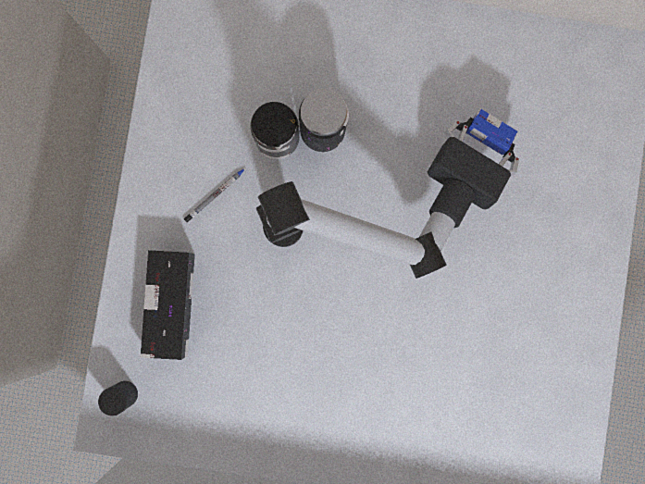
1. Is the jar @ [275, 130] in front of pixel [58, 276], as seen from the camera?
Yes.
2. Is pixel [142, 40] in front of the box @ [167, 304], as seen from the camera?
No.
3. Is pixel [95, 270] in front of the pen @ [213, 195], as seen from the camera?
No.
4. Is pixel [98, 251] in front of pixel [163, 285], as seen from the camera?
No.
5. Tell me how far into the scene pixel [85, 341] sits, measured from the camera.
7.5 feet.
6. what depth is pixel [551, 383] at
4.5 feet.
7. How far off is pixel [142, 40] from the pen @ [213, 195]?
3.8 feet.
8. Find the real distance, not the image one, between the jar @ [275, 130] and the box @ [167, 304].
1.1 feet.
